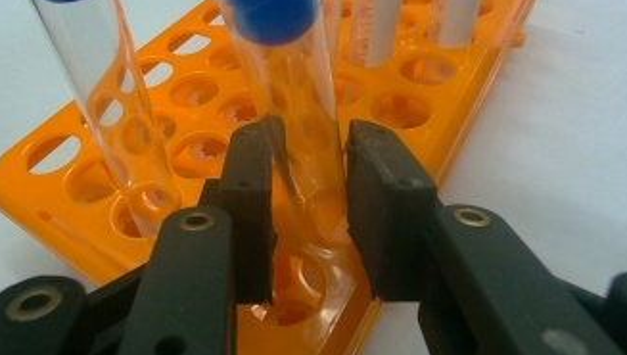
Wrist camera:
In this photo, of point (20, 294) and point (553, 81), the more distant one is point (553, 81).
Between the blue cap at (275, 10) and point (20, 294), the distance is 2.2 inches.
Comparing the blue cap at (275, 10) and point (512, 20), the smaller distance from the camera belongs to the blue cap at (275, 10).
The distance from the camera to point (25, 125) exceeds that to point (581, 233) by 2.0 inches.
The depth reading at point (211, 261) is 2.4 inches.
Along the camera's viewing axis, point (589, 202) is 6.6 inches out.
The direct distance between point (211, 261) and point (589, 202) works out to 6.3 inches.
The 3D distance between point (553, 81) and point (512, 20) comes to 2.5 inches.
